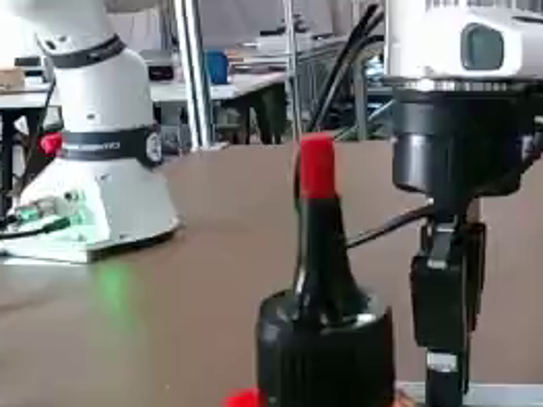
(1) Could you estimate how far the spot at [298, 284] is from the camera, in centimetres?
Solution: 12.0 cm.
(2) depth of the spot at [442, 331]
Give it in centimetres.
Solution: 42.7 cm.
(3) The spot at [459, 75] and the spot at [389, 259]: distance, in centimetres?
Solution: 53.3 cm.
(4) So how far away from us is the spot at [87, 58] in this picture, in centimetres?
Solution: 98.4 cm.
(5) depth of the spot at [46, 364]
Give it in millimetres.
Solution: 731 mm.
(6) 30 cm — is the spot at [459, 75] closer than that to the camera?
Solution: No.
